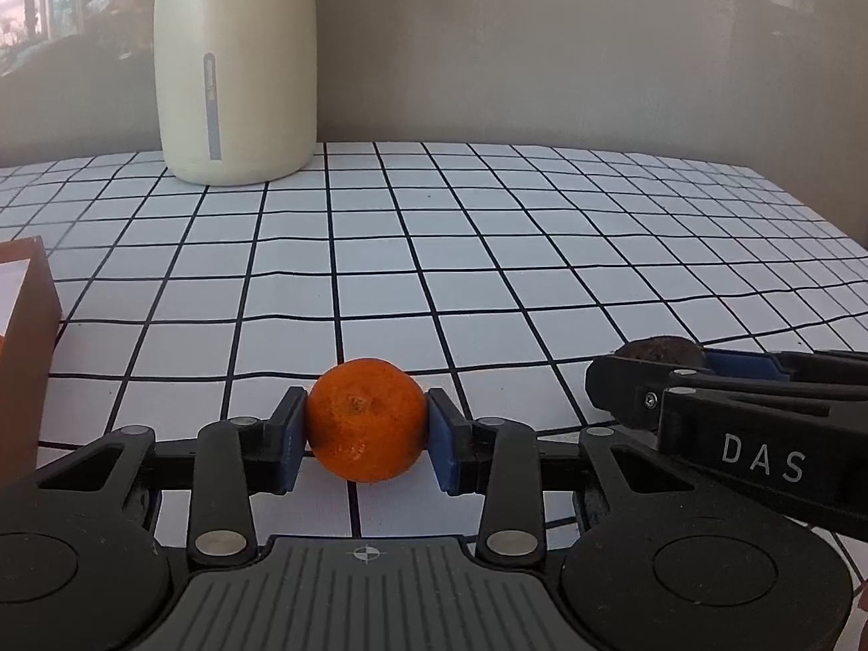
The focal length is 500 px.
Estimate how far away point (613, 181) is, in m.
0.416
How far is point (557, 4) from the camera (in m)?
0.432
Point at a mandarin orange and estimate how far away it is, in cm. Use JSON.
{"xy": [366, 419], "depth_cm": 13.2}
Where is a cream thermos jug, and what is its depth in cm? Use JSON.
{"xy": [234, 40], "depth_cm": 31.1}
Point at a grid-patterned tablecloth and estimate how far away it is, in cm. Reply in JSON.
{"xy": [434, 273], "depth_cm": 27.5}
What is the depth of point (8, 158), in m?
0.458
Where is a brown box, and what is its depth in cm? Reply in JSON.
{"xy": [28, 313], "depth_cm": 17.2}
